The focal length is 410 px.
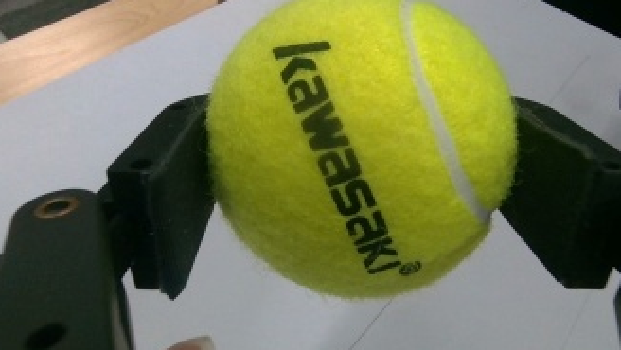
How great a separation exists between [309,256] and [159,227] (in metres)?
0.030

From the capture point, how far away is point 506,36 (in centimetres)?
41.8

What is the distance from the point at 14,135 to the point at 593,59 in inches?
20.60

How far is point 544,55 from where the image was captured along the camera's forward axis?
40.4cm

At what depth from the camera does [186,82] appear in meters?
0.340

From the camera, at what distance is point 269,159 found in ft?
0.268

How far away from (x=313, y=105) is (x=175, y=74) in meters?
0.300

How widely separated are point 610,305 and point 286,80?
0.283m

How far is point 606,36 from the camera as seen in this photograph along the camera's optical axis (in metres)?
0.434

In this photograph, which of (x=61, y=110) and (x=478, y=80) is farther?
(x=61, y=110)

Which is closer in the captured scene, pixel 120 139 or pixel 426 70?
pixel 426 70

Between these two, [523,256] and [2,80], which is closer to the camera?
[523,256]

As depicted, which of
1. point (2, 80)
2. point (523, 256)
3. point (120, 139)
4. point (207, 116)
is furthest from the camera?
point (2, 80)

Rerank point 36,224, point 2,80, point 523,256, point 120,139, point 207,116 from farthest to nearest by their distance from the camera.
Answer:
1. point 2,80
2. point 120,139
3. point 523,256
4. point 207,116
5. point 36,224

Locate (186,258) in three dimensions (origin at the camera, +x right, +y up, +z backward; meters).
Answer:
(-0.026, -0.018, -0.090)

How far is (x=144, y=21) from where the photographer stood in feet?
1.392

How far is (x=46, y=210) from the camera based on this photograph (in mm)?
76

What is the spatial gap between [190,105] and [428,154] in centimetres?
5.9

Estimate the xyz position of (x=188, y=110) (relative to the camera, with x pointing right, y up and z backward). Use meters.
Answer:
(-0.029, 0.015, -0.098)

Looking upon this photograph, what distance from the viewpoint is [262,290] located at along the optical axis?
245 millimetres

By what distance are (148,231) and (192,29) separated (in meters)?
0.347

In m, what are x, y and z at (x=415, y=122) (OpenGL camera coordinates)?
(0.019, 0.010, -0.075)

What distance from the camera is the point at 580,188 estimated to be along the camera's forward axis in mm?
77
